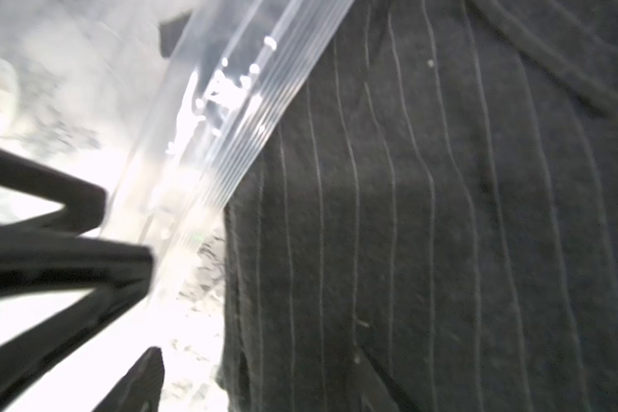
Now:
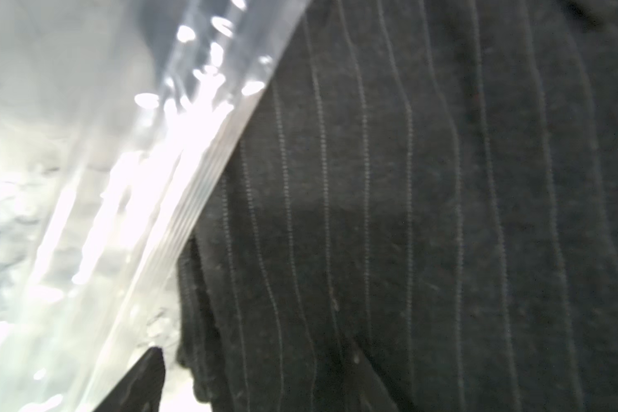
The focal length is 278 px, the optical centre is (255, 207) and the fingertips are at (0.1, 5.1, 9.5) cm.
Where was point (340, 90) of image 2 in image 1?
[372, 157]
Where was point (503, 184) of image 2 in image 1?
[516, 249]
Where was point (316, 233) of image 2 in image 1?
[345, 278]
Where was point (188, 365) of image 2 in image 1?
[225, 386]
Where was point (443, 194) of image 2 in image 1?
[462, 253]
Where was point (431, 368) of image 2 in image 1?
out of view
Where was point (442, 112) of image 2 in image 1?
[459, 182]
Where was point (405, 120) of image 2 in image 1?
[428, 186]
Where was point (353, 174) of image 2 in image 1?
[382, 229]
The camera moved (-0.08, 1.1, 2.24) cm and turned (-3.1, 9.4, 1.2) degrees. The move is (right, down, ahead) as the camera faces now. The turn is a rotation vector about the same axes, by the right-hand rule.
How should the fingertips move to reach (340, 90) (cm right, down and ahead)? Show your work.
Match in image 1: (372, 157)
Lens distortion: small
Corrected for the turn = (372, 157) rotated by (3.1, -9.4, -1.2) degrees = (321, 142)
Disparity in y = 142 - 90 = 52 px
Pixels from centre = 142 - 207 = -65 px
Depth = (focal length × move down - pixels from centre × move ahead) / disparity = (278 × 1.1 - (-65) × 2.24) / 52 = (305.8 - (-145.6)) / 52 = 451.4 / 52 = 8.7 cm
Right of the camera ≈ 2.7 cm
Down from the camera ≈ -3.4 cm
From the fingertips = (right, down, depth) - fingertips = (2.7, -3.4, 8.7) - (0.1, 5.1, 9.5) = (2.6, -8.5, -0.8) cm
Between the fingers? no
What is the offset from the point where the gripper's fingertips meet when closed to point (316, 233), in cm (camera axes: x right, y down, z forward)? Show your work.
Match in image 1: (345, 278)
Lens distortion: small, but non-square pixels can throw off triangulation
Depth ≈ 10.5 cm
Right of the camera = (x - centre x) × depth / focal length = (316 - 255) × 10.5 / 278 = 2.3 cm
Down from the camera = (y - centre y) × depth / focal length = (233 - 207) × 10.5 / 278 = 1.0 cm
From the fingertips = (right, down, depth) - fingertips = (2.3, 1.0, 10.5) - (0.1, 5.1, 9.5) = (2.2, -4.1, 1.0) cm
Between the fingers? no
